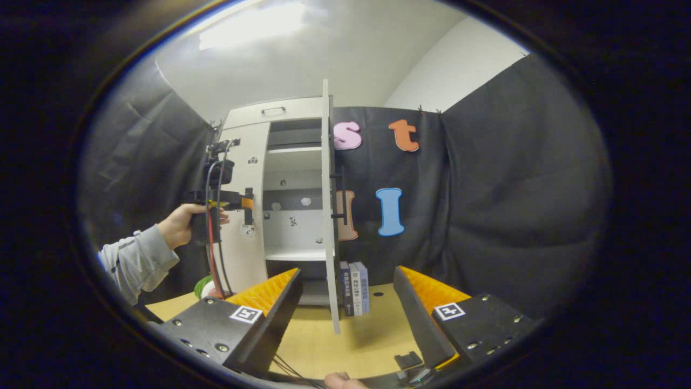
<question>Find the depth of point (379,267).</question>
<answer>38.9 inches or so.</answer>
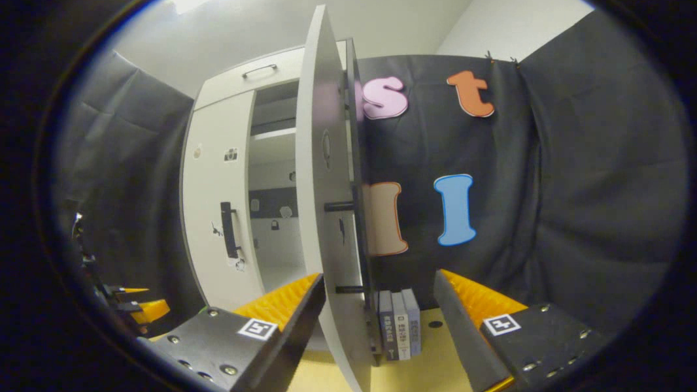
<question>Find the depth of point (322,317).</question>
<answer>7.1 inches or so.</answer>
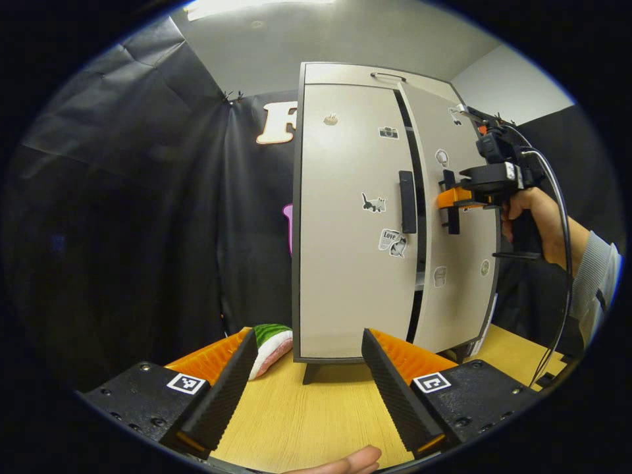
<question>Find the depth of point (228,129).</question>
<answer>34.3 inches or so.</answer>
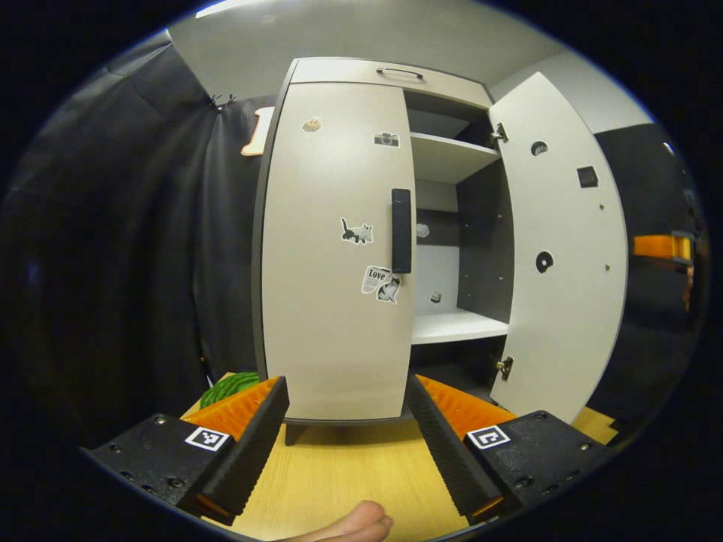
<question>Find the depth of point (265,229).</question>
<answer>13.9 inches or so.</answer>
